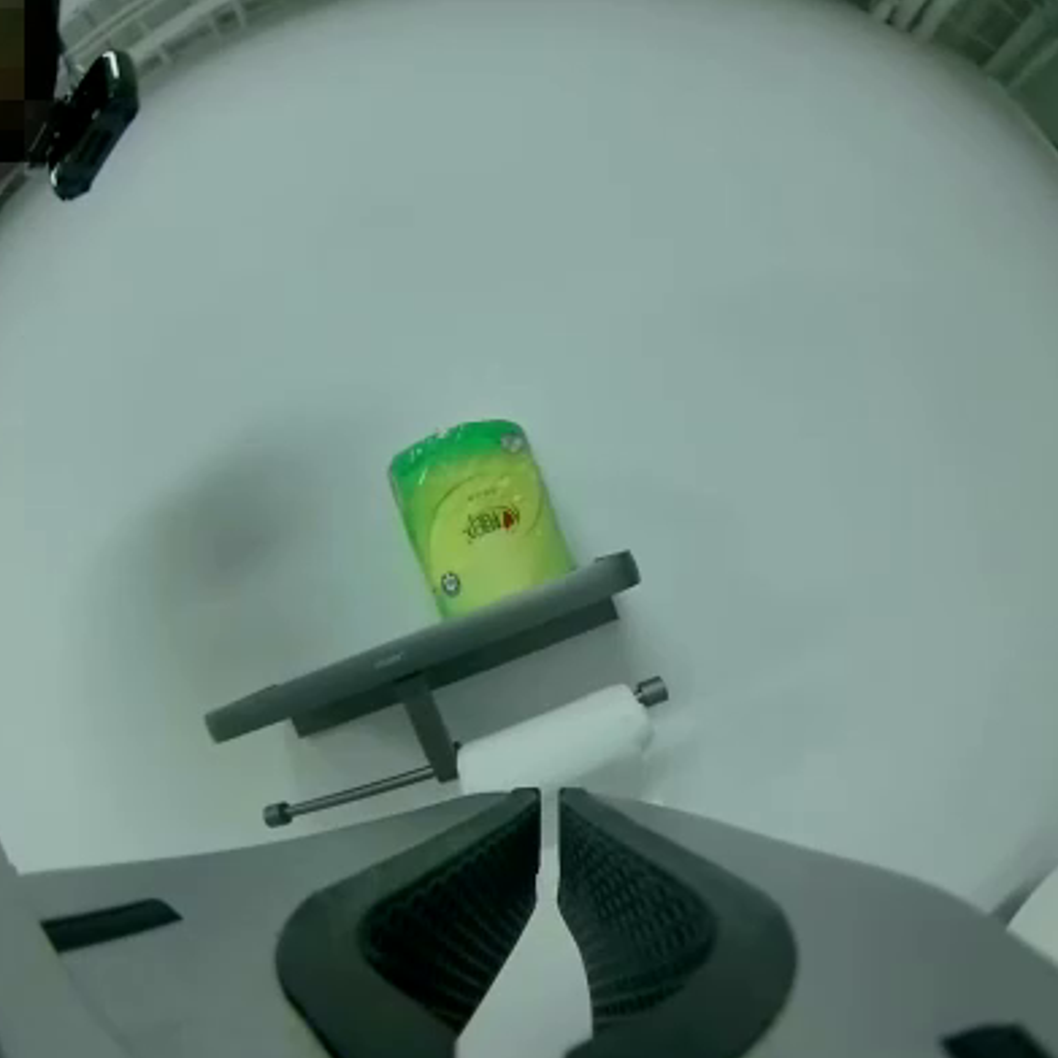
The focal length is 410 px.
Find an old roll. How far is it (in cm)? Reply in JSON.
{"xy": [558, 742], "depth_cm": 21.8}
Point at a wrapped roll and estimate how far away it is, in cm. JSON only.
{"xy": [477, 518], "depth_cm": 21.7}
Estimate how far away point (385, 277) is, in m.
0.310
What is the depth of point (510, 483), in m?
0.227
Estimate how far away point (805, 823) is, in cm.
31.0
